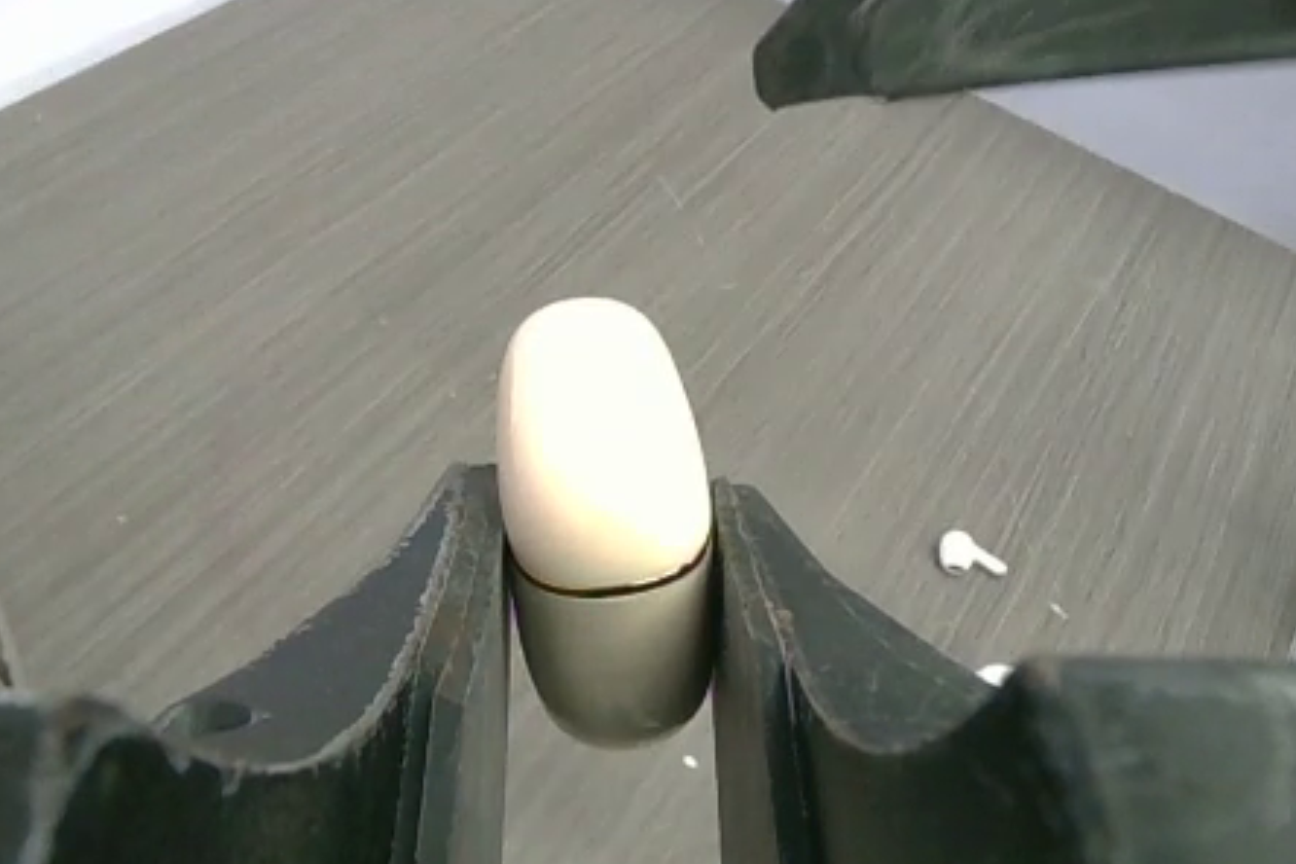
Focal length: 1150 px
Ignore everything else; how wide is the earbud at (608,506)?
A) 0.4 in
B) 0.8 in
B) 0.8 in
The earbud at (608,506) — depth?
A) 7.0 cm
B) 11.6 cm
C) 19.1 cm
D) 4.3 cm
B) 11.6 cm
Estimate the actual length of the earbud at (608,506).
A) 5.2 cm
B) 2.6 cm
A) 5.2 cm
